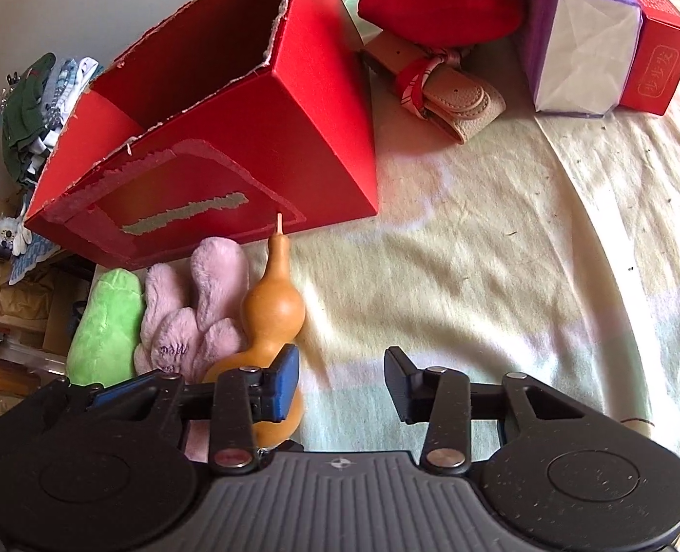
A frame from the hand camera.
Depth to the point at x=468, y=519, please. (in centimeters) Answer in a sentence.
From where the picture was taken, the point at x=468, y=519 is about 4.3 cm away.
Which one is less deep in the scene, the point at x=490, y=173 or the point at x=398, y=134? Answer in a sentence.
Looking at the point at x=490, y=173 and the point at x=398, y=134, the camera sits closer to the point at x=490, y=173.
The point at x=610, y=150 is how far from the camera? (in centimeters) Answer in a sentence.
The range from the camera to the point at x=610, y=150 is 17.4 cm.
Give the depth of the point at x=74, y=24 relative to the camera. (in centimeters) Answer in a sentence.
The camera is separated from the point at x=74, y=24 by 49.9 cm.
